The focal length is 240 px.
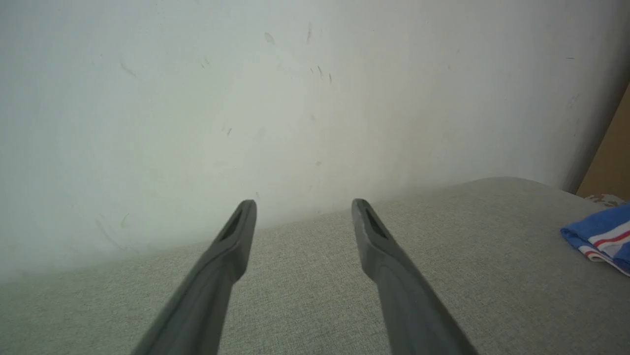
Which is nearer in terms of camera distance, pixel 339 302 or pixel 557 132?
pixel 339 302

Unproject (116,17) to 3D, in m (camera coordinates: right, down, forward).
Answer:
(-0.259, -0.200, 0.303)

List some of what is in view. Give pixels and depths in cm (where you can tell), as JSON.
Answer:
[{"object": "garment", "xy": [603, 237]}, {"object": "pale wall", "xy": [295, 98], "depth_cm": 41.7}]

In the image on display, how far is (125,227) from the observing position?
413mm

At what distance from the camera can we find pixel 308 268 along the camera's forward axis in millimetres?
272

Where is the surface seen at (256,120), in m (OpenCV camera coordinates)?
(-0.099, -0.084, 0.411)

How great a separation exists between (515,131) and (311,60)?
57.3 cm

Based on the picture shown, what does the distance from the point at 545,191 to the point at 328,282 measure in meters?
0.445

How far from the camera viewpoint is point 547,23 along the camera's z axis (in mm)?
519

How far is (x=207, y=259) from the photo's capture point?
0.232 feet

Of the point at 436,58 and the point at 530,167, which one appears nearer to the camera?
the point at 436,58

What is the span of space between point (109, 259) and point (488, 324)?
564 mm

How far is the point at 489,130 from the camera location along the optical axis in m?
0.588

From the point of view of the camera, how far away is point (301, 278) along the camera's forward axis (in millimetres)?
258

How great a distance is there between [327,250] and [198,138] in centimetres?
27.0

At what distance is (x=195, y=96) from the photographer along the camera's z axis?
0.368m

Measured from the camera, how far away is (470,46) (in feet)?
1.583

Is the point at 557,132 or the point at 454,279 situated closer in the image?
the point at 454,279
